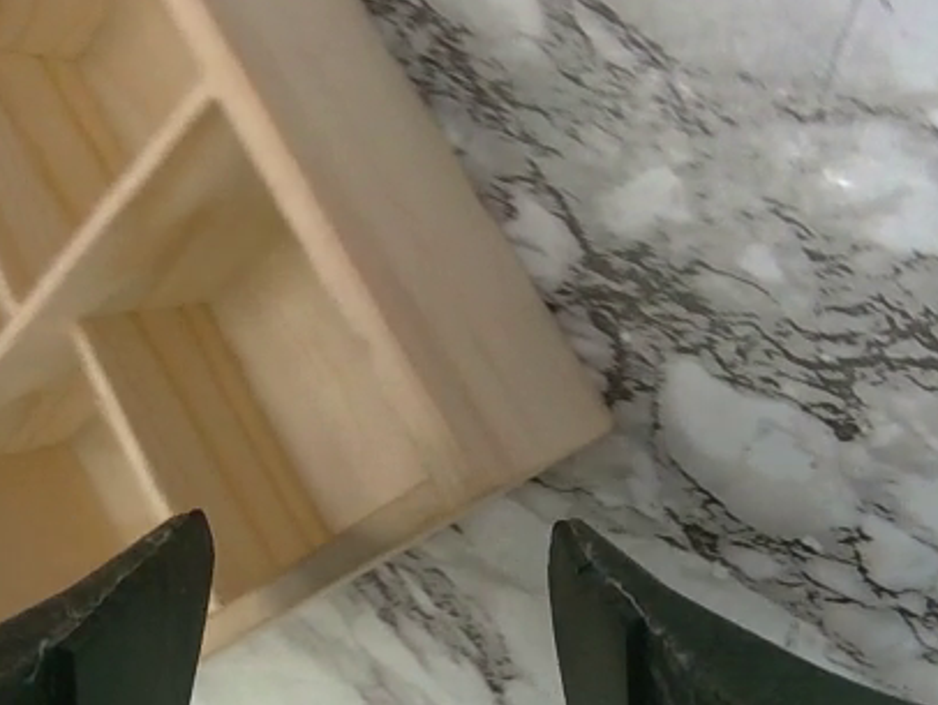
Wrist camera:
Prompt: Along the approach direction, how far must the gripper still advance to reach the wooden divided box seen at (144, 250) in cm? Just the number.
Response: 6.3

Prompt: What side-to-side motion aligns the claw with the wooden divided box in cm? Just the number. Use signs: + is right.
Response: -4.8

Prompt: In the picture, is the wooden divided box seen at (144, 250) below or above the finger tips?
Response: above

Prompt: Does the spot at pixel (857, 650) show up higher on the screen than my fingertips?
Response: no

